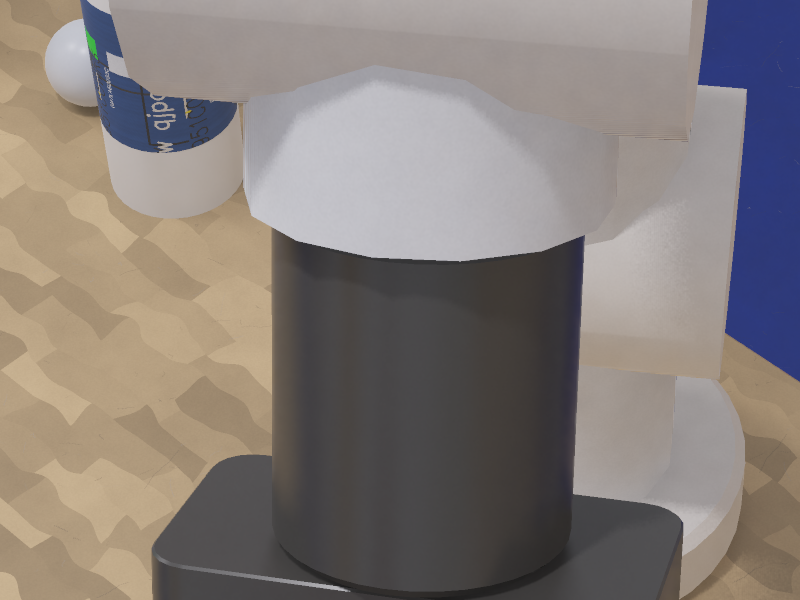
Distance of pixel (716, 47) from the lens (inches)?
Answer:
approximately 97.0 inches
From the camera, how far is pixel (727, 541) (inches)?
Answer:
approximately 38.4 inches
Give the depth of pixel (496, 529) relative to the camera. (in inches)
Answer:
approximately 21.0 inches
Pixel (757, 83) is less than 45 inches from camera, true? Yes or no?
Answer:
no
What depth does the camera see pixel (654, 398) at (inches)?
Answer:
approximately 36.3 inches
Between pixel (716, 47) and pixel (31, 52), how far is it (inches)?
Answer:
approximately 53.5 inches
